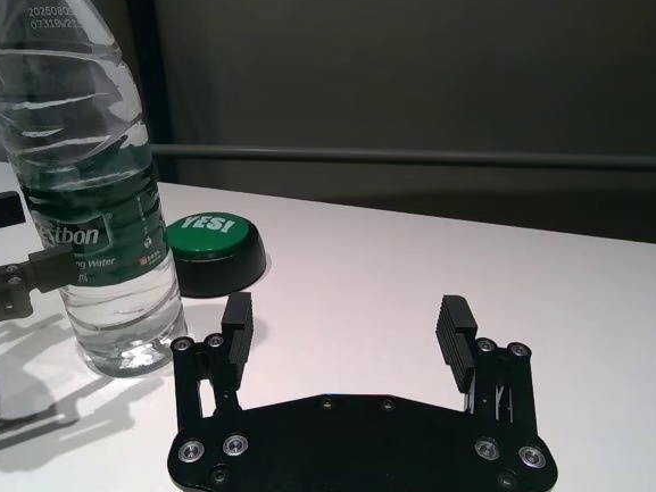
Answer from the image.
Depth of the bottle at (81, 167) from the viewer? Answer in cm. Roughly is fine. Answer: 20 cm
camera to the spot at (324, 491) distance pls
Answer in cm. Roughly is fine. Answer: 9 cm
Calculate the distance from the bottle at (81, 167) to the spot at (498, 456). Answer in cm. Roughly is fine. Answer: 20 cm
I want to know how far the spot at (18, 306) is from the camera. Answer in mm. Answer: 191 mm
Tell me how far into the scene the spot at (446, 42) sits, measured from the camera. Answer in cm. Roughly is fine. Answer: 77 cm
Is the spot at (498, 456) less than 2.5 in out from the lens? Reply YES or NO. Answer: NO
